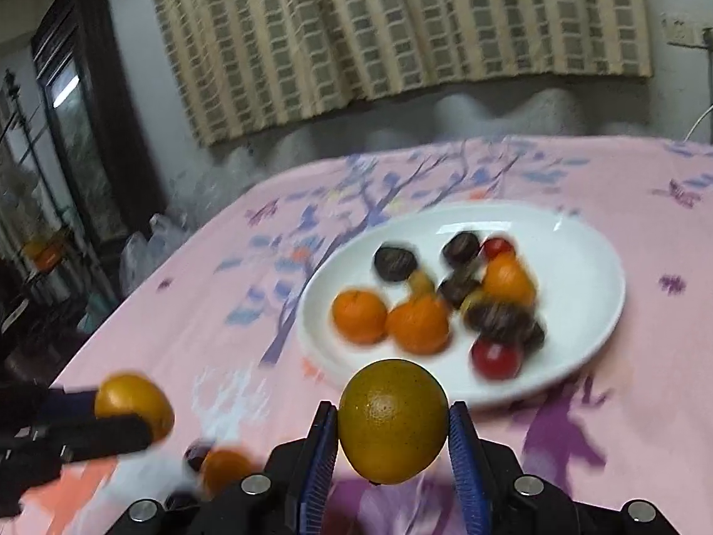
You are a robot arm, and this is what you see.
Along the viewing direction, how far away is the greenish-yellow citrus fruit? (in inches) 4.3 in
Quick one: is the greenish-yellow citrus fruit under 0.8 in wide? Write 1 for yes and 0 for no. 0
